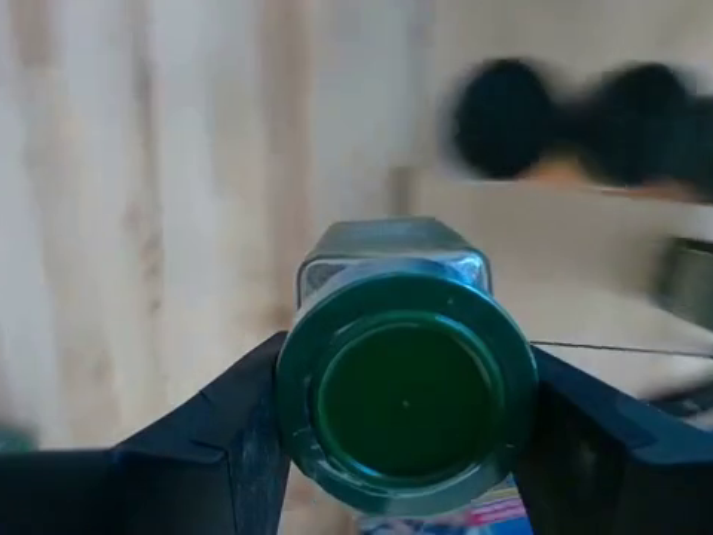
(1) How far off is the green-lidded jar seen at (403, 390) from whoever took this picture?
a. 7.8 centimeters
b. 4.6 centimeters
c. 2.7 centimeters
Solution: a
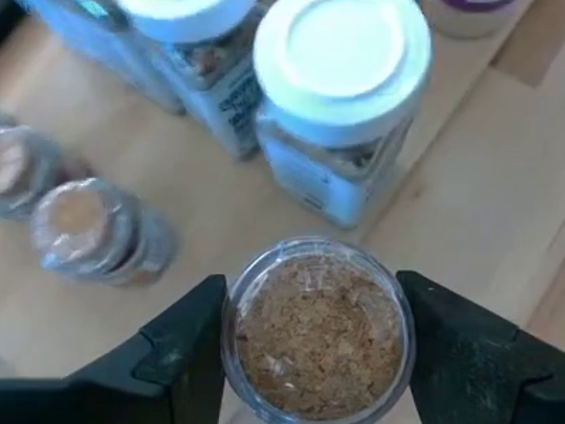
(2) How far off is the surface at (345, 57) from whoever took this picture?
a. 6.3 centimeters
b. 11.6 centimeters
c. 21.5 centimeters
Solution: b
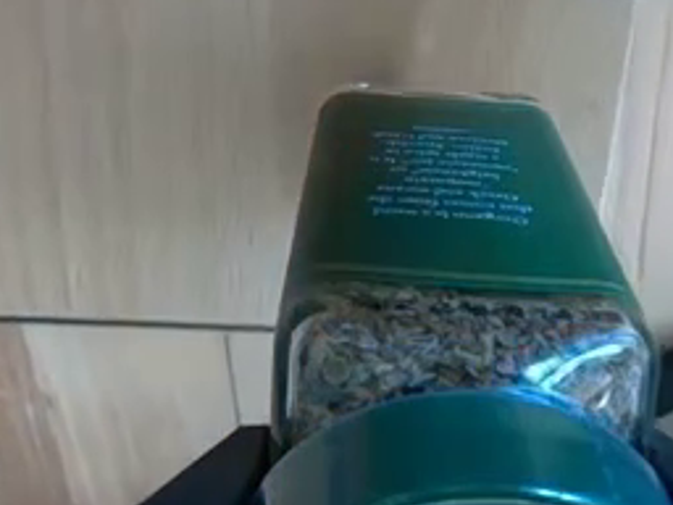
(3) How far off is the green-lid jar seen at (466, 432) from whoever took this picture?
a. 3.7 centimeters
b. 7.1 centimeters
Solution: b
